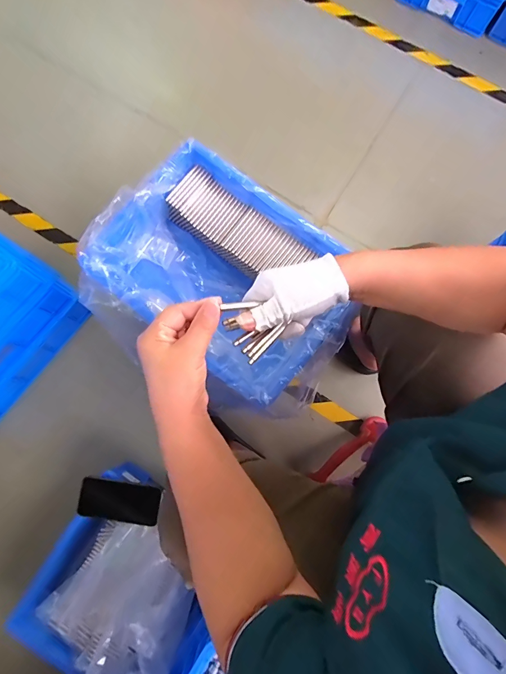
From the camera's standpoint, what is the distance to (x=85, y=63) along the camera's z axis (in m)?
1.009

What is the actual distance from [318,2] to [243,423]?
3.998ft

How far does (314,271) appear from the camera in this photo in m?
0.339

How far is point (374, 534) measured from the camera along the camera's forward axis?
24.5 cm

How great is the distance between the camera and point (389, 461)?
12.52 inches

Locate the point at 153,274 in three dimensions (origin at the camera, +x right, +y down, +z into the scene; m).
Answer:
(-0.197, -0.123, 0.672)

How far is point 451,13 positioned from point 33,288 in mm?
1334

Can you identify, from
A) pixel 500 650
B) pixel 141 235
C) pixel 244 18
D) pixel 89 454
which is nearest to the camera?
pixel 500 650

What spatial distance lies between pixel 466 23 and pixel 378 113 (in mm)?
300

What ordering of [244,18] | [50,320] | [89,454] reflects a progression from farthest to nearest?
[244,18] → [89,454] → [50,320]

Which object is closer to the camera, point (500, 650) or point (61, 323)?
point (500, 650)

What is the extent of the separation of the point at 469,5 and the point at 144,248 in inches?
44.55

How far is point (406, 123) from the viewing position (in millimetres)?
1098

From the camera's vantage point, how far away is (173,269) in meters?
0.675

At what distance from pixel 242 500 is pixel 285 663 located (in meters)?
0.118

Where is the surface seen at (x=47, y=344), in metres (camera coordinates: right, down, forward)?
(-0.479, 0.018, 0.794)

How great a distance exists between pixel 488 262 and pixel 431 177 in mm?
1028

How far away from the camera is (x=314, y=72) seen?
3.618 ft

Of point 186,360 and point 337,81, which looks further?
point 337,81

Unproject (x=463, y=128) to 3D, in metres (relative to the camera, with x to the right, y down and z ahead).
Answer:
(0.648, -0.643, 1.049)

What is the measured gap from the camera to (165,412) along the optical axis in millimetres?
289

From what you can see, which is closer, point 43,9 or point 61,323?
point 61,323

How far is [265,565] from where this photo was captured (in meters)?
0.305
